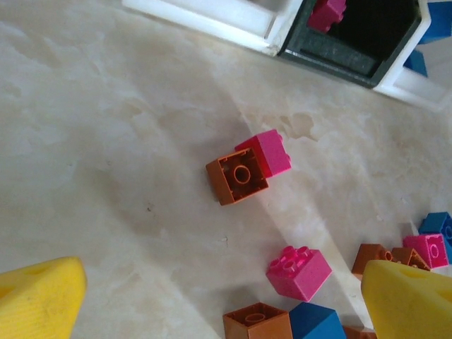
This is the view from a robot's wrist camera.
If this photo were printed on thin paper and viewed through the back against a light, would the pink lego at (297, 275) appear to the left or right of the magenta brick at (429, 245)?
right
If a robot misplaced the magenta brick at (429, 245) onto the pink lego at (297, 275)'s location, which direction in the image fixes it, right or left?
right
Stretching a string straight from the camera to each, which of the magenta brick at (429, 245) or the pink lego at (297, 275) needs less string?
the pink lego
